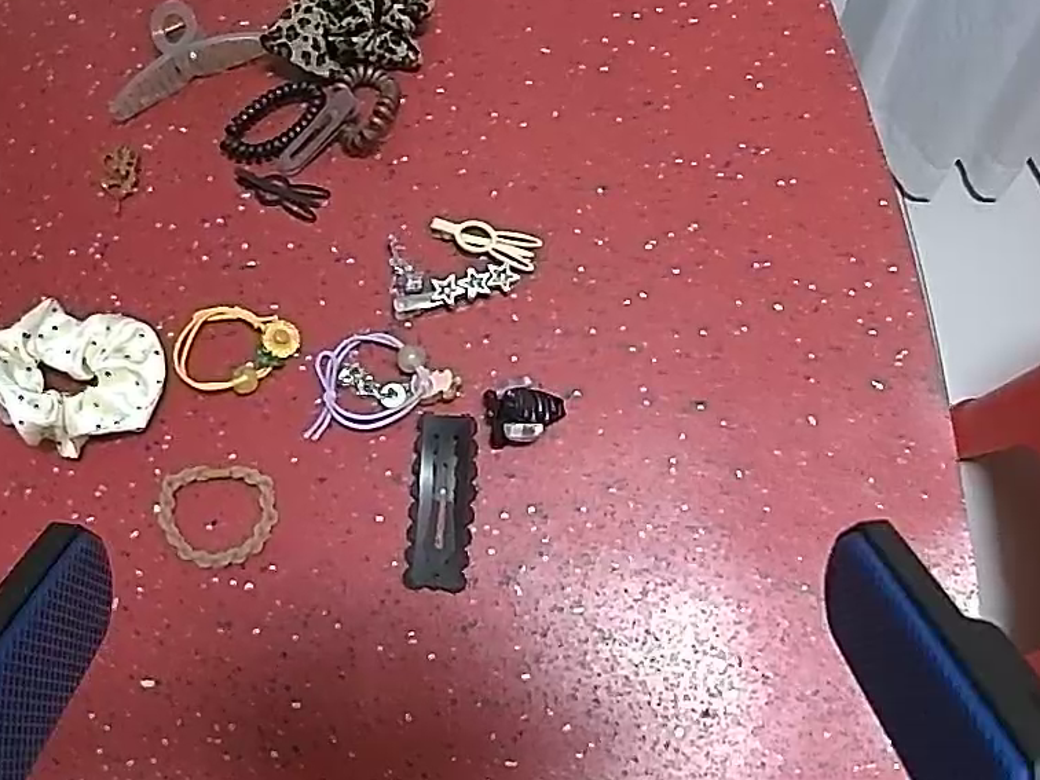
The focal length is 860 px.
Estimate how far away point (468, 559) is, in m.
0.369
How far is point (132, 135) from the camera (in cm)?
49.4
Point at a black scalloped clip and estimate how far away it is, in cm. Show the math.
Pixel: (445, 460)
Endpoints: (435, 589), (450, 415)
Size in pixels = √((450 − 435)² + (589 − 415)²) = 175 px
True size ≈ 8.0 cm
Depth = focal length × true size ÷ size in pixels = 860 × 8.0 ÷ 175 = 39.3 cm
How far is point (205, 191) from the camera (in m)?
0.470
